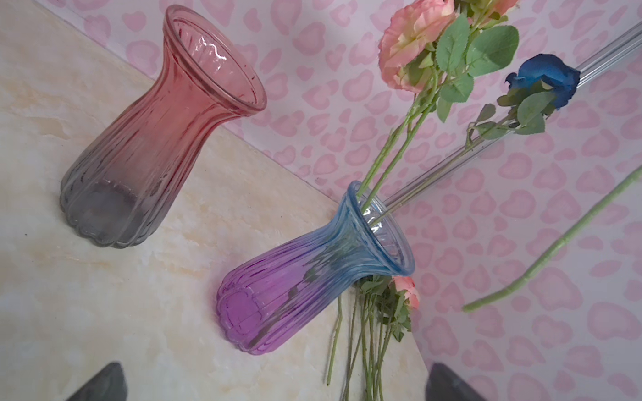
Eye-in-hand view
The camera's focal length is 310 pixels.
1. How far off is the point at (14, 260) from whoever took this picture in centimeters? Answer in JSON.
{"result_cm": 22.3}
2. Point to a blue rose. Answer in JSON.
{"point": [542, 78]}
3. Is the point at (585, 326) more distant from the camera than 100cm? Answer in JSON.
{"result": false}
